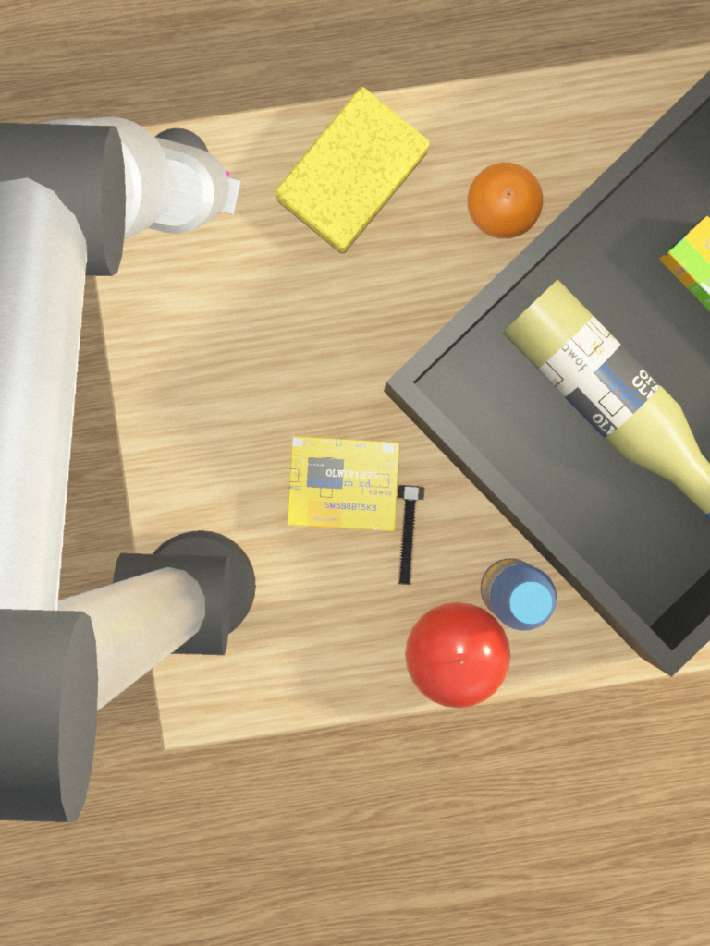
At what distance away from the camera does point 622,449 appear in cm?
116.3

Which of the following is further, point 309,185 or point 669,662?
point 309,185

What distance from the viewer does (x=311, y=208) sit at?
117.5 centimetres

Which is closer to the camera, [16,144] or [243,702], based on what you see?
[16,144]

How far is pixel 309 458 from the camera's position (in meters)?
1.18

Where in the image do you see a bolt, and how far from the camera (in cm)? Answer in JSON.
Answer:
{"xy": [409, 527], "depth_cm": 119.5}

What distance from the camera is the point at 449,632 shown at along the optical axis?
1136 millimetres

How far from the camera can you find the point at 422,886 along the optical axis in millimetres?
1890

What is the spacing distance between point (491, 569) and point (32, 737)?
76.2 centimetres

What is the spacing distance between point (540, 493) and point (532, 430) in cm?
5.1

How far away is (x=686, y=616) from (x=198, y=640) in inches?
15.15

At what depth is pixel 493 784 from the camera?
74.44 inches

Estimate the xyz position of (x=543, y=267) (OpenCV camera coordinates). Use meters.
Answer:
(0.152, -0.166, 1.205)

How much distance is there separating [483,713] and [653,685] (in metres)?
0.22

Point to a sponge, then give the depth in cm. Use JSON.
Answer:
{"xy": [351, 170], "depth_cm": 117.5}

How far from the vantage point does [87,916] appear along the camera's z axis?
74.44 inches

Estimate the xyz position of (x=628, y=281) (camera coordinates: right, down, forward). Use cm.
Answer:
(22.1, -15.5, 120.5)

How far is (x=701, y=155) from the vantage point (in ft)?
3.96

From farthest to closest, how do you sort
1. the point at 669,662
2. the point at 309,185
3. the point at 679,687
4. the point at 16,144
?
the point at 679,687 → the point at 309,185 → the point at 669,662 → the point at 16,144
